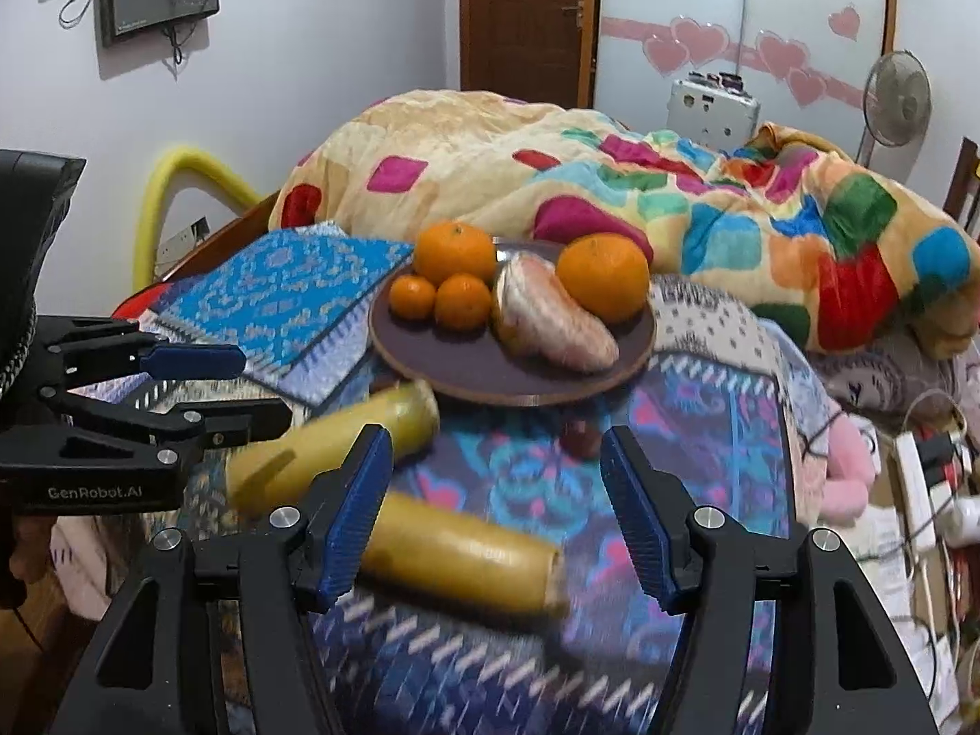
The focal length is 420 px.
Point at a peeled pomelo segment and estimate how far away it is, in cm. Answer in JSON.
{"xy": [551, 324], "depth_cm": 23.5}
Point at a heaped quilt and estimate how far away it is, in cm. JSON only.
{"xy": [643, 180], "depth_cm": 64.7}
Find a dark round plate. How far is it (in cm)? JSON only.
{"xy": [633, 351], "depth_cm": 25.2}
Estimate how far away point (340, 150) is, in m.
0.71
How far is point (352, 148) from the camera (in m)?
0.71
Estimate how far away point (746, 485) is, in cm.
18.8
